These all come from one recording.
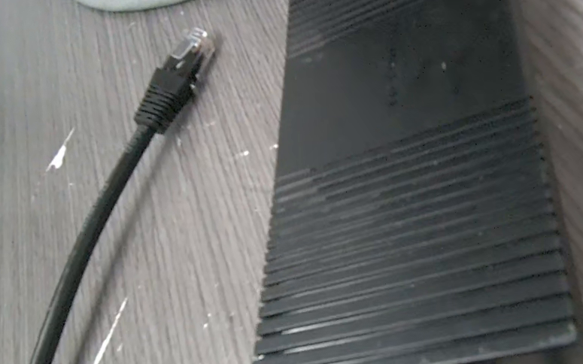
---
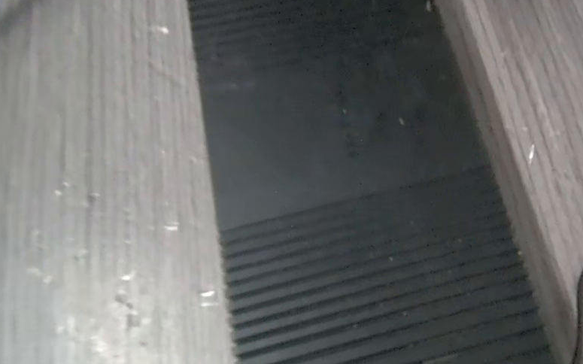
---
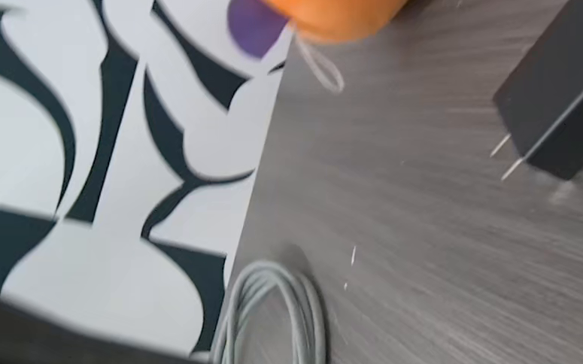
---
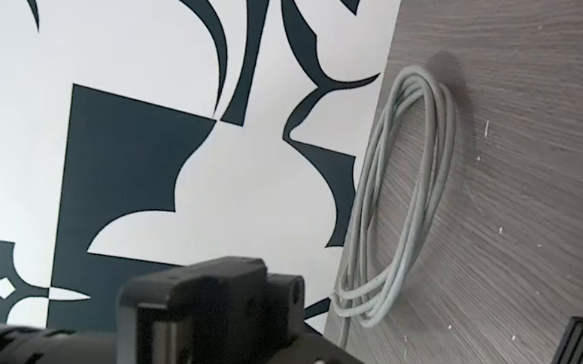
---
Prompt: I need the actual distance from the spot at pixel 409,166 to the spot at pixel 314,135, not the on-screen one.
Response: Roughly 0.218 m

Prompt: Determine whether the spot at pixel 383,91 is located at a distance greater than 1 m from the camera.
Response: No

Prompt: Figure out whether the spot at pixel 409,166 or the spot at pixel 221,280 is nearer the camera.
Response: The spot at pixel 221,280

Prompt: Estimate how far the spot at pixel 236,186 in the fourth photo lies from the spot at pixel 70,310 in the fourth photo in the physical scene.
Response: Roughly 0.224 m

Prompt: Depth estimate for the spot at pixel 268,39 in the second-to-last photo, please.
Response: Roughly 0.289 m

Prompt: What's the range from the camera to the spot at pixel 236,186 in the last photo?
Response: Roughly 0.628 m

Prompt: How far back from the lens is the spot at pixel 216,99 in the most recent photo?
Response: Roughly 0.604 m

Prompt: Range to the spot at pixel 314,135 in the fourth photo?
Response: Roughly 0.622 m

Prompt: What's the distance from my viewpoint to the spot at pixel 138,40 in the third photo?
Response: Roughly 0.570 m

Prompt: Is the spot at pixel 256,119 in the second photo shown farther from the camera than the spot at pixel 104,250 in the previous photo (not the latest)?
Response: No

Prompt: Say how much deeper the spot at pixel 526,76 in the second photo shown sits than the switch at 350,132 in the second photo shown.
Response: Roughly 0.026 m

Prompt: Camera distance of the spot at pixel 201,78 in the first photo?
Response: Roughly 0.228 m

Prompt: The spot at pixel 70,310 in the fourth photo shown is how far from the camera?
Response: Roughly 0.639 m

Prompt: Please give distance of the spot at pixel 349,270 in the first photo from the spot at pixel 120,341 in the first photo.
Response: Roughly 0.112 m

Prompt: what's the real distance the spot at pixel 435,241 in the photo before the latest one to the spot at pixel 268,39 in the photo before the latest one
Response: Roughly 0.136 m

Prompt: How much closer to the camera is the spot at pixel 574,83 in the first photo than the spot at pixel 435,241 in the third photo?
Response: 0.107 m

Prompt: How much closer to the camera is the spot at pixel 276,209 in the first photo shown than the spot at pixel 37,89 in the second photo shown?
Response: 0.061 m

